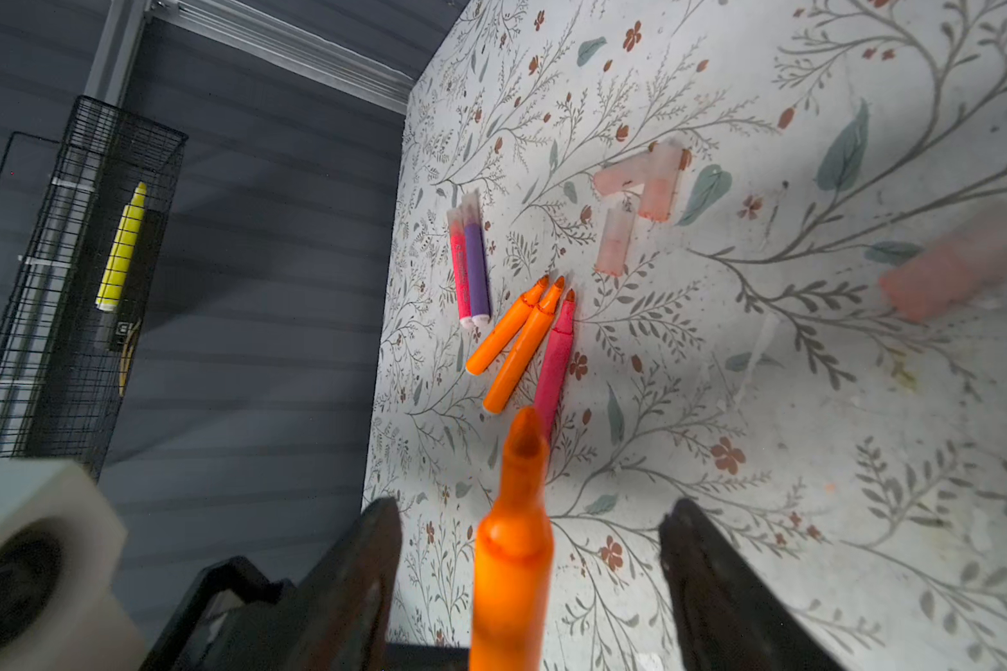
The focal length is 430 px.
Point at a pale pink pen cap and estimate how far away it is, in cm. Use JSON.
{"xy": [617, 233], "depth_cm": 24.4}
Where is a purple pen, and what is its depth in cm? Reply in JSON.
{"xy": [475, 252], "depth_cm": 40.4}
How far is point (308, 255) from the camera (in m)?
0.66
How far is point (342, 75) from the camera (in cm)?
71.7
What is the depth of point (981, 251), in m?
0.13
